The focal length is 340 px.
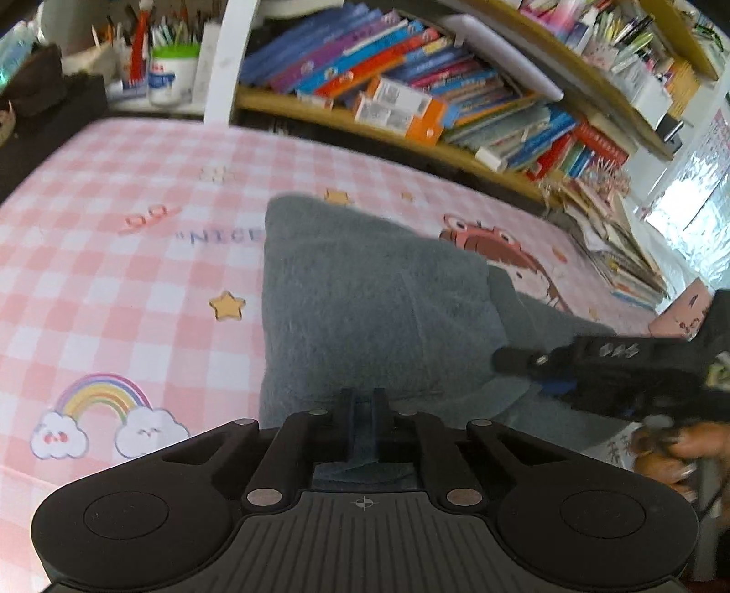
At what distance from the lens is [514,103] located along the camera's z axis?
49.9 cm

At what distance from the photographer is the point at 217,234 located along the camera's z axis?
269 mm

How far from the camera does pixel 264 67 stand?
42.0cm

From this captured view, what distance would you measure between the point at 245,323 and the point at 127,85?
1.808 feet

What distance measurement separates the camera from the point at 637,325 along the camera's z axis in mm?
504

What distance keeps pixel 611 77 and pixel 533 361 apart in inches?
23.35

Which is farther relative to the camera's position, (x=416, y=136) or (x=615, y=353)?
(x=416, y=136)

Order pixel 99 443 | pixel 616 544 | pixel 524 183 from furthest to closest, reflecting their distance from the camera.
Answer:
pixel 524 183
pixel 99 443
pixel 616 544

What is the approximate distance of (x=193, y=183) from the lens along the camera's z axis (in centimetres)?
30.2

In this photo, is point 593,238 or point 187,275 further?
point 593,238

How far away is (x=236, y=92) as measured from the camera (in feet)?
1.353

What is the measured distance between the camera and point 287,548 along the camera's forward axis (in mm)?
46

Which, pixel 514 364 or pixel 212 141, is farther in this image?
pixel 212 141

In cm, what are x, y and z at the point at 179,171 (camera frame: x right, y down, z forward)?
(-20.2, -15.7, 30.9)

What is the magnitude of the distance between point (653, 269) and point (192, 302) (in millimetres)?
719

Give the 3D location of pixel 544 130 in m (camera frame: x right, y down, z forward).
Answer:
(0.370, -0.384, 0.561)

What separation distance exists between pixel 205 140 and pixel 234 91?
0.293ft

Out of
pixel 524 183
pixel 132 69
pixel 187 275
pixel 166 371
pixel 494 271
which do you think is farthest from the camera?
pixel 524 183

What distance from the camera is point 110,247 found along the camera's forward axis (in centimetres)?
21.6

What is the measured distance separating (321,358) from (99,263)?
0.198 meters

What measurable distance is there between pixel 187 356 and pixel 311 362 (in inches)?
3.49

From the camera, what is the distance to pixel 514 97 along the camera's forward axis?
0.494 metres

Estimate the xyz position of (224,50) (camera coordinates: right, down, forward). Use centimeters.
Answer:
(-18.8, -35.2, 32.2)
